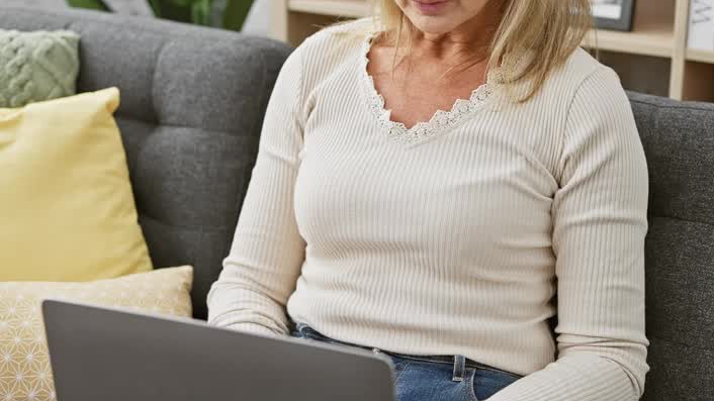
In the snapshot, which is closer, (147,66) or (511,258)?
(511,258)

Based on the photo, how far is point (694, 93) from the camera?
2197 millimetres

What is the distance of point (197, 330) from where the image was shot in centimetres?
106

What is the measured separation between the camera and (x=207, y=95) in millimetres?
1847

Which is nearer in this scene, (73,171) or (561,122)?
(561,122)

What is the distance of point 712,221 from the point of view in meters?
1.50

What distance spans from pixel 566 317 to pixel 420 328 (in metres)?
0.18

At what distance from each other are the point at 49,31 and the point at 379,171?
0.82 metres

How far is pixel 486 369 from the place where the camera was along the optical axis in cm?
142

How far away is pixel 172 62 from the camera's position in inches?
74.6

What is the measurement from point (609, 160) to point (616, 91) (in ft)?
0.36

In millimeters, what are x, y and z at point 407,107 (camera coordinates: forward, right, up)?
(1504, 64, 119)

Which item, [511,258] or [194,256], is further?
[194,256]

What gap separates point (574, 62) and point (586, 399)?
41 centimetres

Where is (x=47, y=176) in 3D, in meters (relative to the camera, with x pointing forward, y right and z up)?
(1.79, -0.46, 0.04)

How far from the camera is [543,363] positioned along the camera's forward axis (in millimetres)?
1439

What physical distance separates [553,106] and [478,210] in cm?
16

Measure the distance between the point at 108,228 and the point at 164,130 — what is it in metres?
0.19

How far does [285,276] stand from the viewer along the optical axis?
1.61 meters

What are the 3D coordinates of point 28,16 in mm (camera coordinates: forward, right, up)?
(2104, -580, 326)

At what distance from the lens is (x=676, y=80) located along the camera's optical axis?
2151 millimetres
